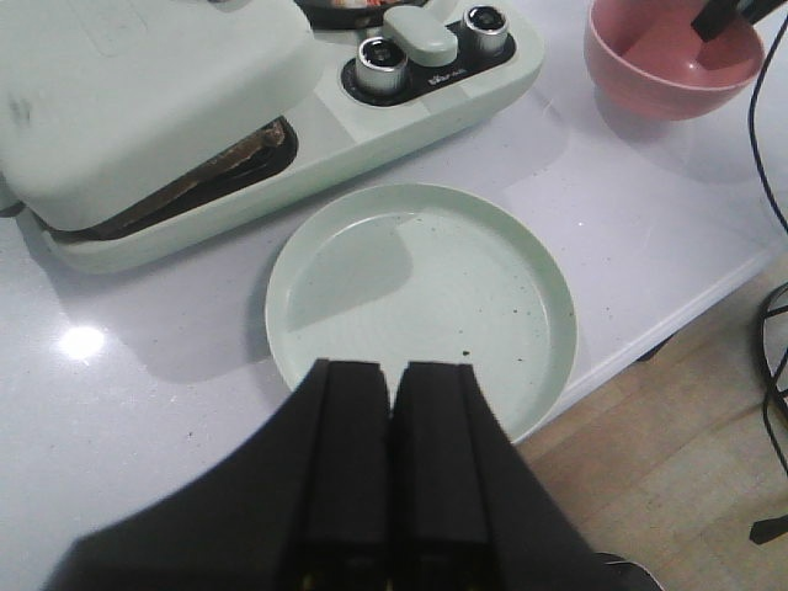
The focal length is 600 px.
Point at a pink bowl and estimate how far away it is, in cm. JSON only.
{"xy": [647, 58], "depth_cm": 51.7}
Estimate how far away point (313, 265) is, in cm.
38.1
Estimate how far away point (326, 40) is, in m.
0.415
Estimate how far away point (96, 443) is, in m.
0.318
